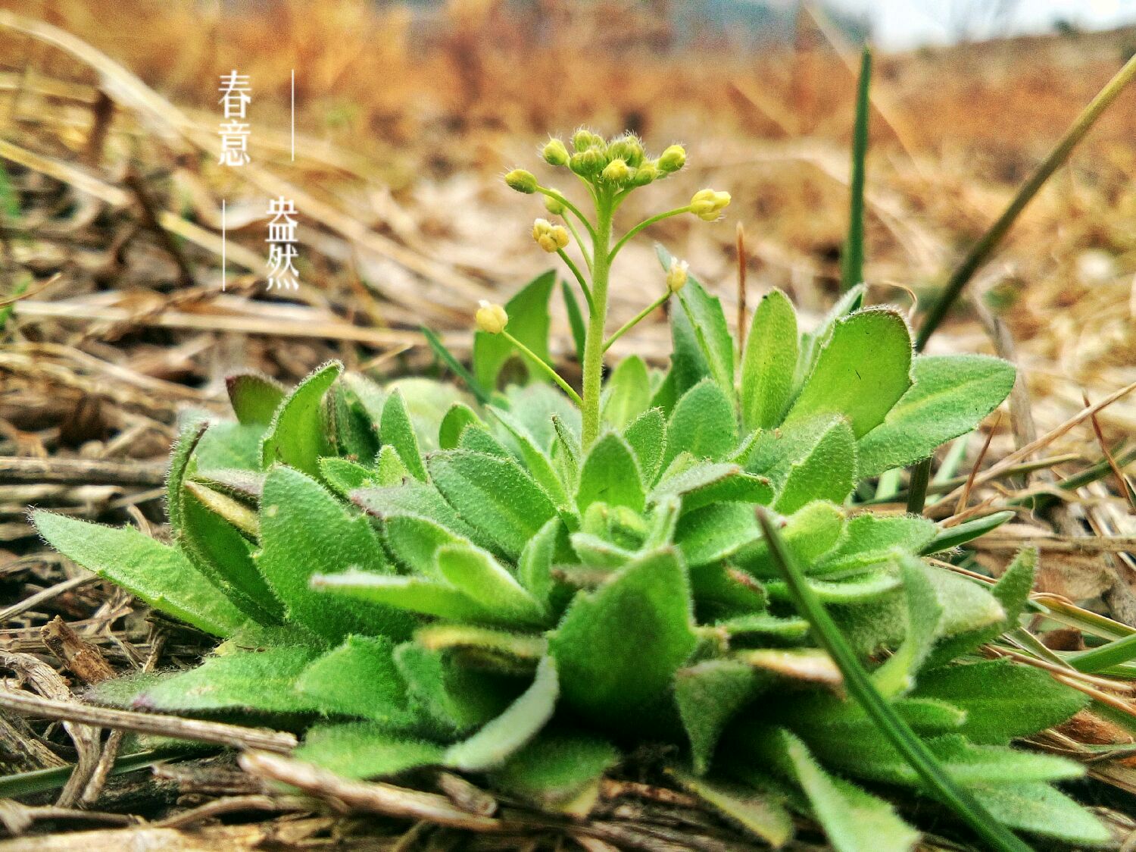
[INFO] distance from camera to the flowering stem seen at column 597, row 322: 8.7 centimeters.
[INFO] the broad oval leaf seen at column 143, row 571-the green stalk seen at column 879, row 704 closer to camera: The green stalk.
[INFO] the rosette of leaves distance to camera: 7.7 centimeters.
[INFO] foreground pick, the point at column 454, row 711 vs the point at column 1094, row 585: The point at column 454, row 711.
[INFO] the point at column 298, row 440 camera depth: 9.8 centimeters.
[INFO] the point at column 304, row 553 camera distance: 8.4 centimeters.
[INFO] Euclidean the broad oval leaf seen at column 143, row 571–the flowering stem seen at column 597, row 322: 4.0 centimeters.
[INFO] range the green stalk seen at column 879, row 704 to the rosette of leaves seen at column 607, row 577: 1.8 centimeters.
